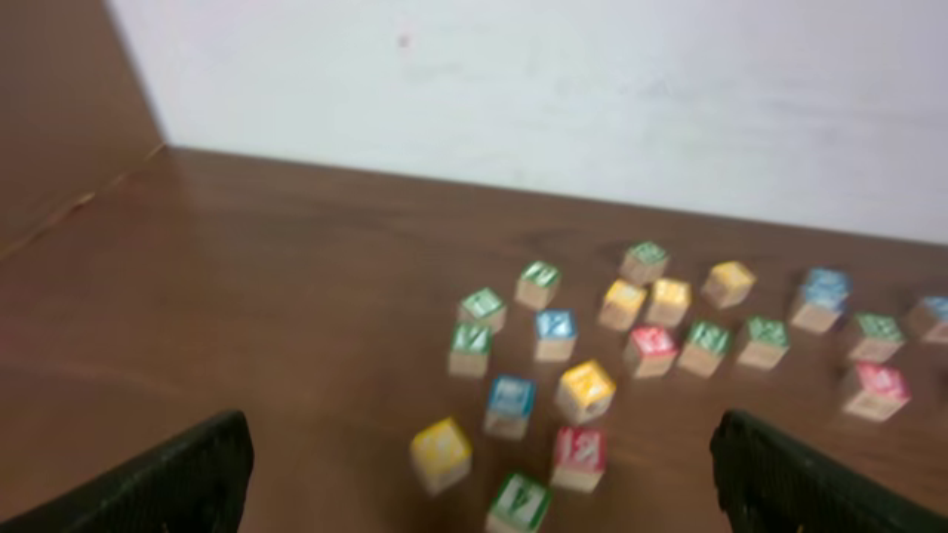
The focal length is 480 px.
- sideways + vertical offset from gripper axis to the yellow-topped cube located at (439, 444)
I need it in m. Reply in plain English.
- Aligning the claw with the yellow-topped cube located at (439, 444) in the gripper frame takes 0.026 m left and 0.180 m down.
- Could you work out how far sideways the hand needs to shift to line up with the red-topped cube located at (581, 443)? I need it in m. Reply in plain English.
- The TCP must translate sideways to align with the red-topped cube located at (581, 443), by 0.072 m right.
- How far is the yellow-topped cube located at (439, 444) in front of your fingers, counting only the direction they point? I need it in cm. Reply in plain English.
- Ignoring sideways offset, the yellow-topped cube located at (439, 444) is ahead of the fingertips along the gripper's pointing direction by 16.9 cm.
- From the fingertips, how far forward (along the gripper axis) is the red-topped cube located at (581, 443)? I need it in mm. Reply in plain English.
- The axial distance from the jaws to the red-topped cube located at (581, 443) is 173 mm.
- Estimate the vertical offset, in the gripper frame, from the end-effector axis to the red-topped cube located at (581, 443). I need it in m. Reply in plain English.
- The gripper's vertical error to the red-topped cube located at (581, 443), expressed in its own frame, is 0.183 m down.
